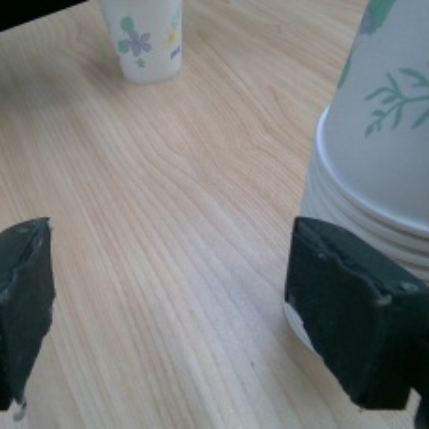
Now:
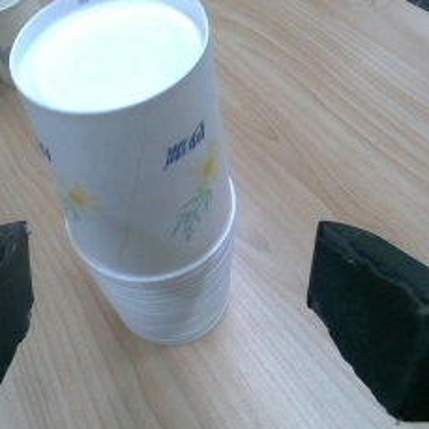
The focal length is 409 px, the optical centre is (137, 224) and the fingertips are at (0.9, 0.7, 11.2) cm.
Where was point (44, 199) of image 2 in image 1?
[179, 193]
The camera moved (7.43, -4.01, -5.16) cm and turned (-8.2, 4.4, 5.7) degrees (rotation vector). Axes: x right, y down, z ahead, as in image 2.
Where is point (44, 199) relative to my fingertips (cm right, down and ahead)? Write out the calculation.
In image 1: (179, 193)
Lens distortion: small
With the camera's turn undone = (179, 193) rotated by (8.2, -4.4, -5.7) degrees = (142, 131)
Shift in x = 142 - 44 = 98 px
Pixels from centre = 142 - 137 = 5 px
Depth = (focal length · move right - pixels from centre · move ahead) / shift = (409 · 7.43 - 5 · (-5.16)) / 98 = (3038.87 - (-25.8)) / 98 = 3064.67 / 98 = 31.3 cm
Right of the camera = (x - centre x) · depth / focal length = (44 - 137) · 31.3 / 409 = -7.1 cm
Down from the camera = (y - centre y) · depth / focal length = (199 - 224) · 31.3 / 409 = -1.9 cm
Offset = (right, down, depth) - fingertips = (-7.1, -1.9, 31.3) - (0.9, 0.7, 11.2) = (-8.0, -2.6, 20.1) cm
Would closing now pinch that exact spot? no
